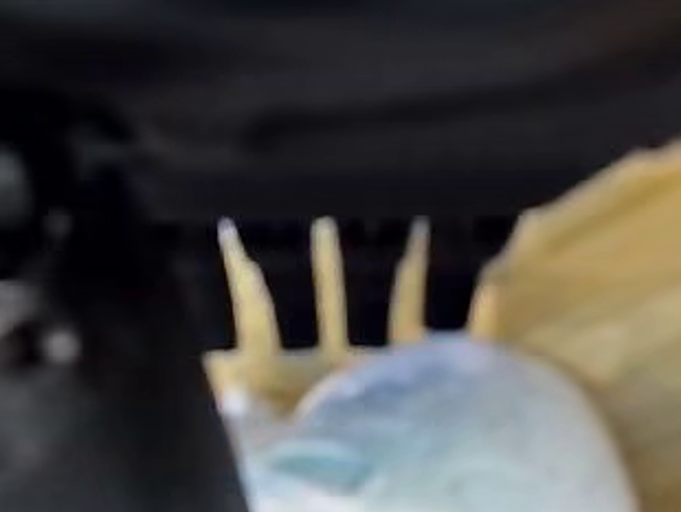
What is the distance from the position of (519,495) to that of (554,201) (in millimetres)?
59

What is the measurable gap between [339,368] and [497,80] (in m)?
0.117

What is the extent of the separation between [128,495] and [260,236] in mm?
71

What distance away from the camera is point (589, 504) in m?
0.111

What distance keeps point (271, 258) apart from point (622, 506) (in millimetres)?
80

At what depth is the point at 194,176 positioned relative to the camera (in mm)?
62

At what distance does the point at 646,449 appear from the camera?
15.1cm

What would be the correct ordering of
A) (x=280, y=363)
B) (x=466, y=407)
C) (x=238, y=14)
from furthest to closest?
(x=280, y=363) > (x=466, y=407) > (x=238, y=14)

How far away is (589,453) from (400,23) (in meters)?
0.099

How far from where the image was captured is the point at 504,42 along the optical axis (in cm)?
4.8

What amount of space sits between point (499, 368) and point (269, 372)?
2.57 inches

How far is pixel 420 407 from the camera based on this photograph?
0.123 meters

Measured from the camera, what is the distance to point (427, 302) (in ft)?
0.494

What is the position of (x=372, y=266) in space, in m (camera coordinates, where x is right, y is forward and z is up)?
(0.007, 0.141, -0.002)

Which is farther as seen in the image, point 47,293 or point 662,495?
point 662,495

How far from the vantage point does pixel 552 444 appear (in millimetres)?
117

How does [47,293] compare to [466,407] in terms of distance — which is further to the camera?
[466,407]

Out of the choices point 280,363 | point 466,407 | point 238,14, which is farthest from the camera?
point 280,363

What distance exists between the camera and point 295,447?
11.3cm

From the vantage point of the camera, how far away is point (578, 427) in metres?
0.123

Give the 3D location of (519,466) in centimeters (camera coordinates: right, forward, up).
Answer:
(3.1, 11.2, -3.7)

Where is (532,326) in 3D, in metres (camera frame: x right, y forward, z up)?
(0.054, 0.184, -0.020)
